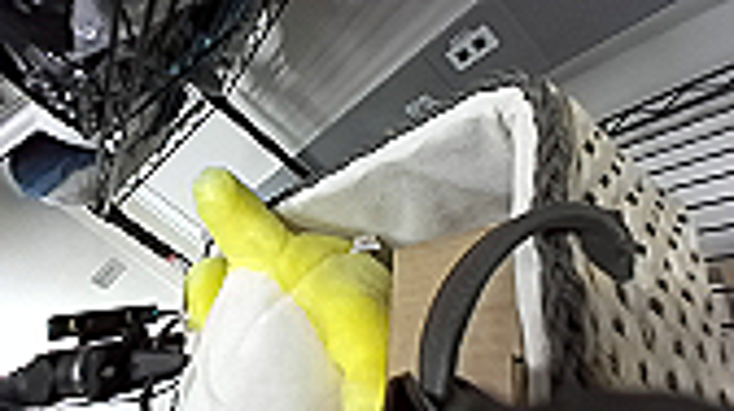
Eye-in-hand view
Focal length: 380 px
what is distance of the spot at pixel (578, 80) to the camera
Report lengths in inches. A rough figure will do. 20
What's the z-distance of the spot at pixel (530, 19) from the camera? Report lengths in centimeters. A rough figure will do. 45
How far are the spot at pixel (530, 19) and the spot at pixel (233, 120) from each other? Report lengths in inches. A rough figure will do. 23
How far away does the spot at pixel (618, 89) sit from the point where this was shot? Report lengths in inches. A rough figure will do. 20
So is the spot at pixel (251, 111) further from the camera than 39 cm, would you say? Yep
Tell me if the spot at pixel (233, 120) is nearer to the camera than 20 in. Nope
